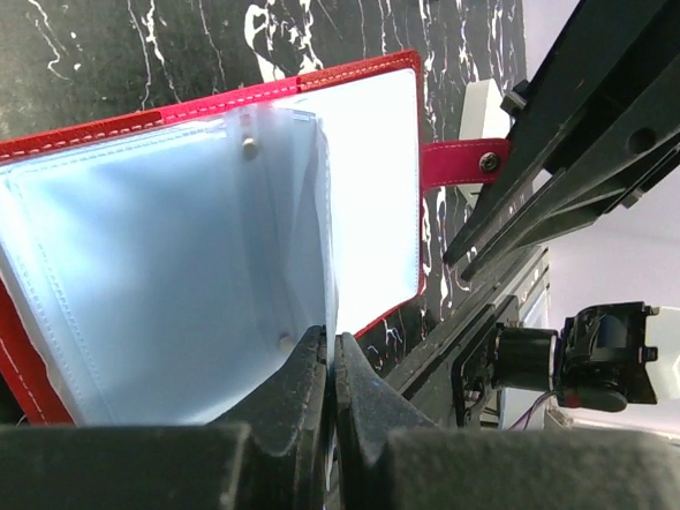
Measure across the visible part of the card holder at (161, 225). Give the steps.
Actual span ≈ 7.8 cm
Opposite edges: (21, 312), (327, 240)
Span in pixels = √((327 − 21)² + (312 − 240)²) = 314 px
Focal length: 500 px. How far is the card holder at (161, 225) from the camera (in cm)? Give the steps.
Distance = focal length × actual span / span in pixels = 500 × 7.8 / 314 = 12.4 cm
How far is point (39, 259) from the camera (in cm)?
10.9
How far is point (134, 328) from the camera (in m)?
0.130
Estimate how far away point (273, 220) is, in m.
0.154
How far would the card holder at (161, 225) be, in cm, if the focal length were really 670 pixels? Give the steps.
Distance = focal length × actual span / span in pixels = 670 × 7.8 / 314 = 16.6 cm
